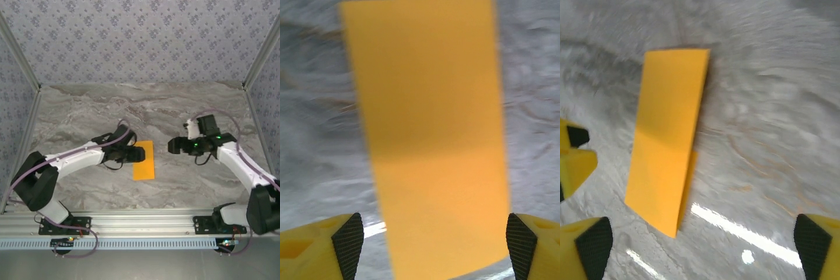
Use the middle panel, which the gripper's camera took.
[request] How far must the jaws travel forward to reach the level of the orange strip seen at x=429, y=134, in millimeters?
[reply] 75
